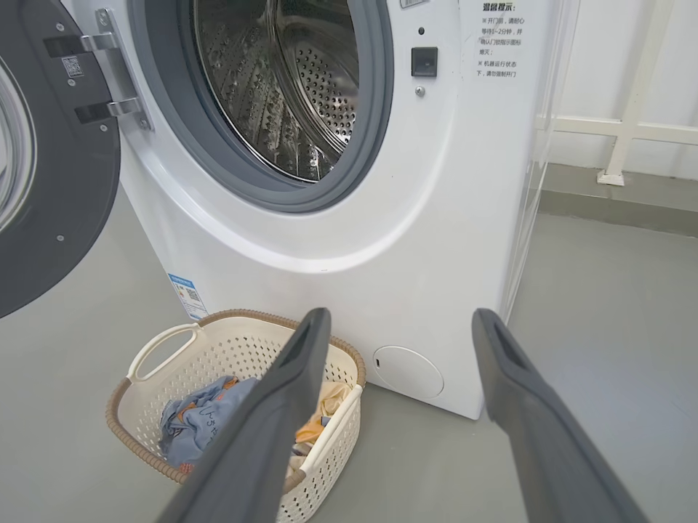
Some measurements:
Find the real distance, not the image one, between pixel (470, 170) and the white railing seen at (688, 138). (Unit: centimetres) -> 93.0 centimeters.
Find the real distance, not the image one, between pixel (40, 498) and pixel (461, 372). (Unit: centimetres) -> 55.2 centimeters.
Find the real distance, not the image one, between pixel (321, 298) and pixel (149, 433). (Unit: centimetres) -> 26.1 centimeters.
